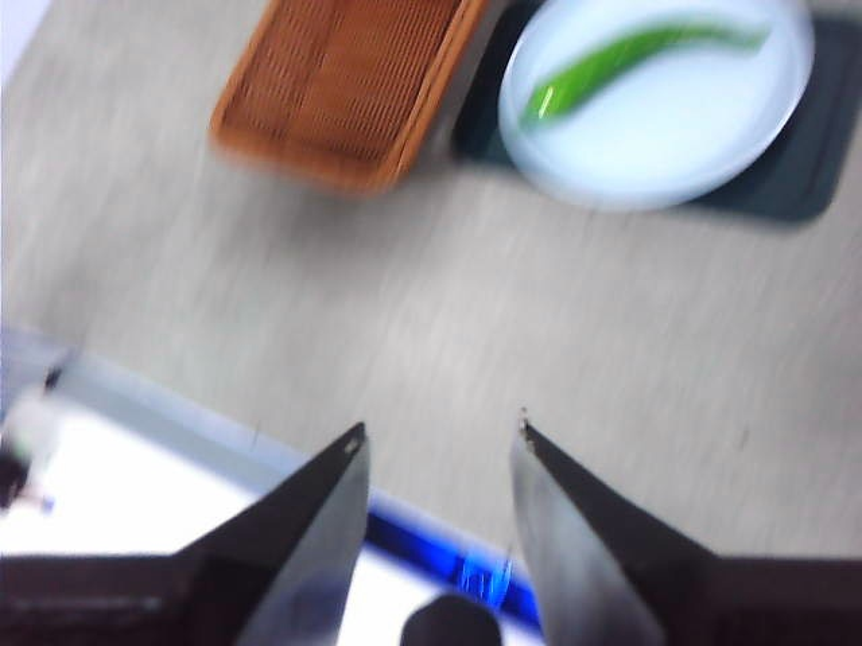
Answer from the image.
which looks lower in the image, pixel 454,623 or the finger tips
pixel 454,623
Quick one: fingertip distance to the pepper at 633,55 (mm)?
397 millimeters
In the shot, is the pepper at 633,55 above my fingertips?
yes
